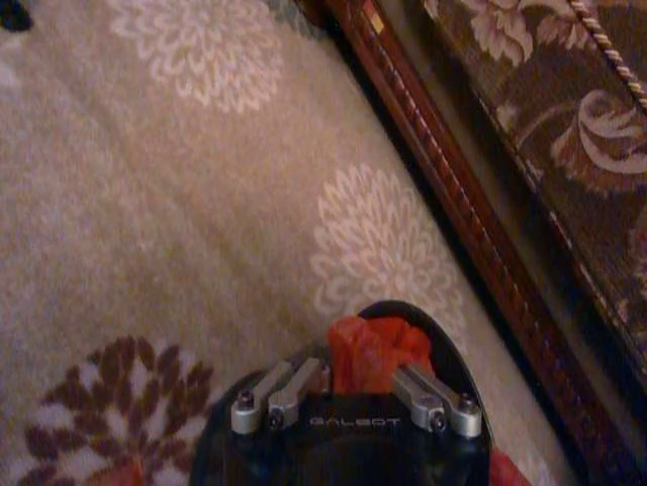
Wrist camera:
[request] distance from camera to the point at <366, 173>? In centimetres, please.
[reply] roughly 75.5 cm
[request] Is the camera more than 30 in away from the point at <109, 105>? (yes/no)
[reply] no
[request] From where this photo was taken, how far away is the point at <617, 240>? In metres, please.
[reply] roughly 0.525 m
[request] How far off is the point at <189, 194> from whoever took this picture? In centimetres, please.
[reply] roughly 49.4 cm
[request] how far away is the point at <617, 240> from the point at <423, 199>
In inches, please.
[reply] roughly 16.0 in
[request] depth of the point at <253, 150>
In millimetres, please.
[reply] roughly 590 mm
